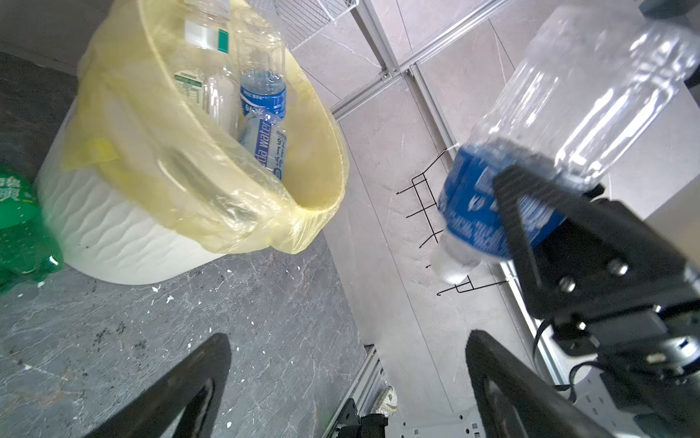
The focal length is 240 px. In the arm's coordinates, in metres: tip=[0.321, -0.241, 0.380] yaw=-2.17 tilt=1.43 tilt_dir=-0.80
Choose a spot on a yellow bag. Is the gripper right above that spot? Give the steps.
Yellow bag: pixel (164, 154)
Going straight down, the gripper lands: below the picture
Offset right in the picture ~ -0.086 m
Offset up in the picture ~ 0.124 m
Picture right, in the arm's axes = (cos(yaw), sin(yaw)) = (cos(-2.17), sin(-2.17)) = (-0.564, -0.826)
Picture up, in the arm's axes = (-sin(yaw), cos(yaw)) = (0.826, -0.564)
Move = offset right * picture right + offset up * picture up = -0.086 * (-0.564, -0.826) + 0.124 * (0.826, -0.564) = (0.151, 0.001) m
Target = tip + move = (0.321, -0.241) + (0.151, 0.001) = (0.472, -0.240) m
Length of the move = sqrt(0.151**2 + 0.001**2) = 0.151 m
Lined up (within 0.02 m)? 0.151 >= 0.02, so no
